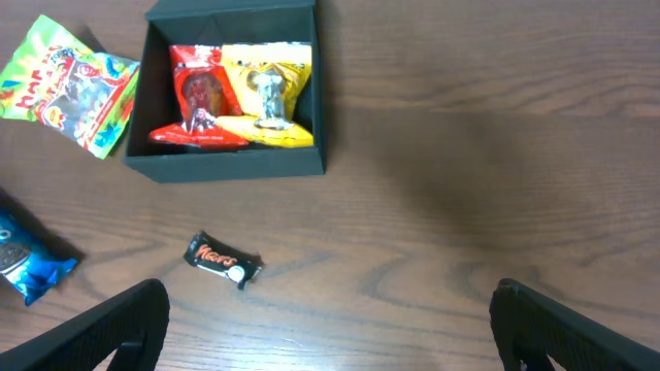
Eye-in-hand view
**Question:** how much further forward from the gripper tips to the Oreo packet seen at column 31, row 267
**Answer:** Approx. 0.204 meters.

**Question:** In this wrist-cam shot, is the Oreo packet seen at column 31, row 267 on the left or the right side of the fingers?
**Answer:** left

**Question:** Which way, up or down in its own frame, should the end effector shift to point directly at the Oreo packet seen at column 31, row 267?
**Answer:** Down.

